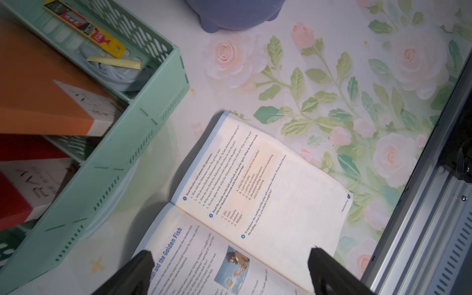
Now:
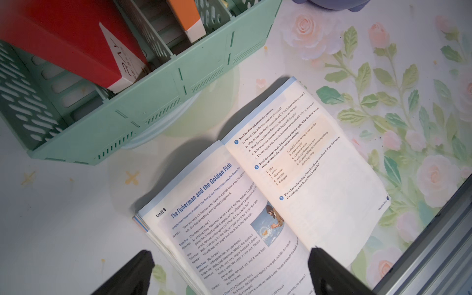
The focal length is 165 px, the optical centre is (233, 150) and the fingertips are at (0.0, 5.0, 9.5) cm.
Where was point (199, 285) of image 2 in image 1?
out of view
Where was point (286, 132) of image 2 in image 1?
[231, 171]
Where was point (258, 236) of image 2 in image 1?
[225, 288]
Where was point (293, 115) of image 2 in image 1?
[234, 151]
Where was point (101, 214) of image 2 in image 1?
out of view
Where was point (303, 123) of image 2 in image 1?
[246, 155]
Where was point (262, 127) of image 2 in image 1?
[206, 176]
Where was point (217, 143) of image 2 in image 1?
[167, 206]
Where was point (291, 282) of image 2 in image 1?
out of view
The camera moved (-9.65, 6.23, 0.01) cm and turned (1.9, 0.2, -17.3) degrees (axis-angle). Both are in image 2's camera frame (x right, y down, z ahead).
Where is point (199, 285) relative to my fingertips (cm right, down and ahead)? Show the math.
In image 1: out of view, so can't triangulate
Estimated depth ≈ 23.8 cm
Right of the camera ≈ -4.9 cm
Down from the camera ≈ 18.2 cm
From the fingertips = (right, down, depth) − fingertips = (-4.9, 18.2, 23.8) − (0.0, 5.0, 9.5) = (-4.9, 13.2, 14.3) cm
If I closed now, would that point be between the fingertips? no
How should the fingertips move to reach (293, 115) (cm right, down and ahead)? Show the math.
In image 1: (234, 151)
Lens distortion: small
With the camera's turn undone = (234, 151) rotated by (-1.9, -0.2, 17.3) degrees = (232, 157)
Shift in x = 232 − 293 = -61 px
Pixels from centre = 232 − 233 = -1 px
Depth = (focal length × move right − pixels from centre × move ahead) / shift = (165 × (-9.65) − (-1) × 0.01) / (-61) = (-1592.25 − (-0.01)) / (-61) = -1592.24 / (-61) = 26.1 cm
Right of the camera ≈ 9.5 cm
Down from the camera ≈ -5.2 cm
From the fingertips = (right, down, depth) − fingertips = (9.5, -5.2, 26.1) − (0.0, 5.0, 9.5) = (9.5, -10.2, 16.6) cm
If I closed now, would that point be between the fingertips? no
